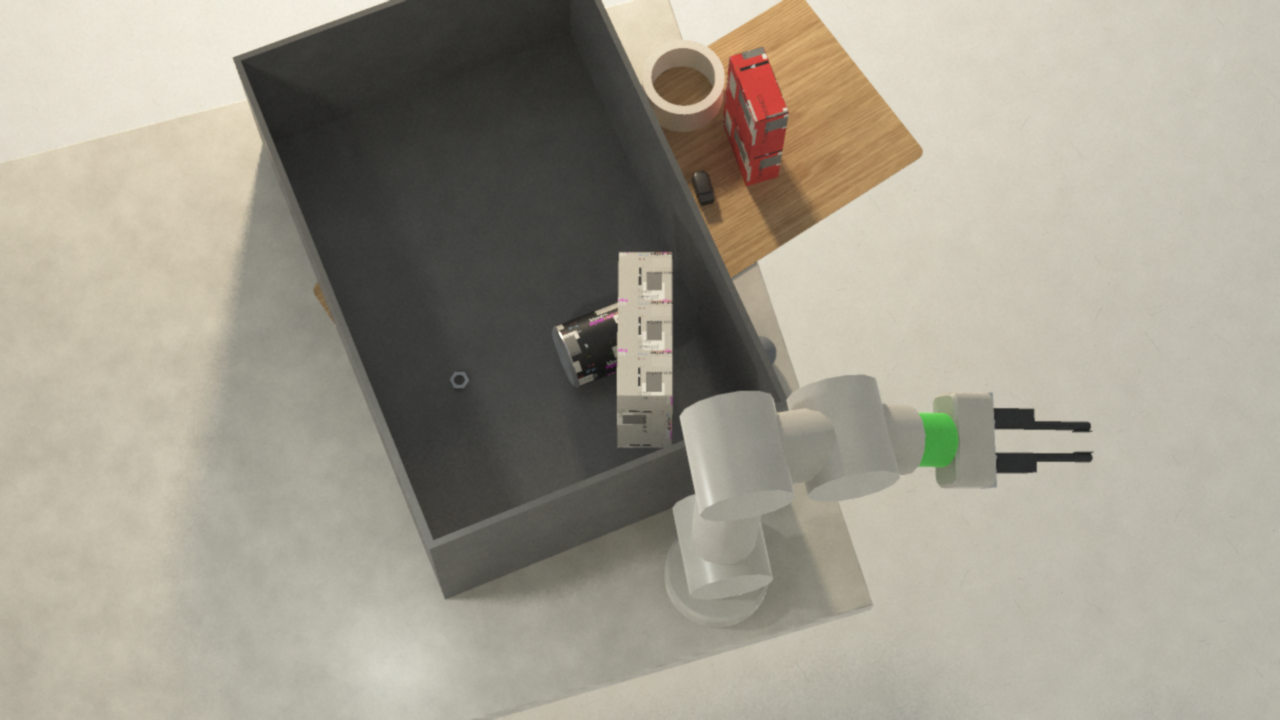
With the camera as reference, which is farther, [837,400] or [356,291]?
[356,291]

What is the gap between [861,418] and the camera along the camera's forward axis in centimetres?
203.7

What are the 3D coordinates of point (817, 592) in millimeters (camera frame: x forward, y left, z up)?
(2444, -197, -258)

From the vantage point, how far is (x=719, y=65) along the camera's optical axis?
2.604m

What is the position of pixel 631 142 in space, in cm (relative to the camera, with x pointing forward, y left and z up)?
(255.4, 1.0, 25.2)

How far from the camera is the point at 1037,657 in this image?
308.2cm

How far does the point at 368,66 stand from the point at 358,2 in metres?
0.909

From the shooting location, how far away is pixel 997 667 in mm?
3077

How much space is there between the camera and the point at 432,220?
2585mm

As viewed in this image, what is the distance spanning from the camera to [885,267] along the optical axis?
327.5cm

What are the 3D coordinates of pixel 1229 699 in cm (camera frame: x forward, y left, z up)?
(306.5, -81.9, -47.2)

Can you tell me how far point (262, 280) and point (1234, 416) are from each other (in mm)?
1462

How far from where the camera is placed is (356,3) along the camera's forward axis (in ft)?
11.196

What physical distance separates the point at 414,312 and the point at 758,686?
0.841 m

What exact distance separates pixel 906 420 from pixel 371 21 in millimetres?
793

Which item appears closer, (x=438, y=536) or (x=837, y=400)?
(x=837, y=400)

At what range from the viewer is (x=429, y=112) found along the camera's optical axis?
8.633 feet

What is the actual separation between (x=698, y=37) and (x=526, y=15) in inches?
33.60

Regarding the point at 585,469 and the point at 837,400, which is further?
the point at 585,469

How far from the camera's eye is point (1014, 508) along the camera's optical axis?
3154mm

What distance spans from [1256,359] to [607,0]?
1.120 m
